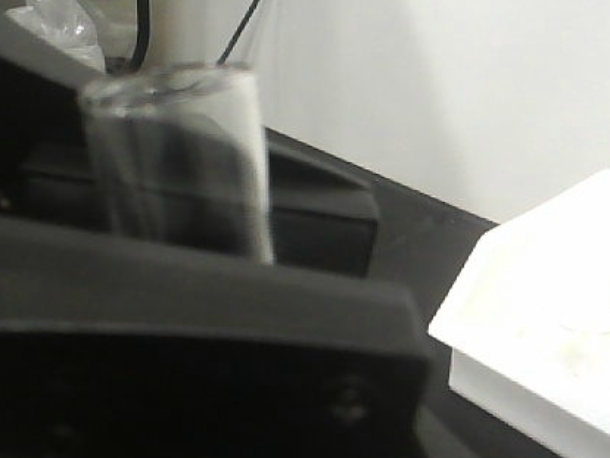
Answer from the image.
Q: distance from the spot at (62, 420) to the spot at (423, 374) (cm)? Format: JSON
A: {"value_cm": 3.1}
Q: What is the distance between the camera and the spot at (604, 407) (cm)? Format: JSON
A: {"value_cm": 43.4}
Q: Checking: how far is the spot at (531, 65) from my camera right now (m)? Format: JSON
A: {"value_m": 0.703}
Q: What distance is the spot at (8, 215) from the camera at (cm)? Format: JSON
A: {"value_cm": 11.8}
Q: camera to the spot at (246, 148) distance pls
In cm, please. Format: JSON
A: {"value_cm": 8.8}
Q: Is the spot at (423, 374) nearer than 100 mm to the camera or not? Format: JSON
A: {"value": true}
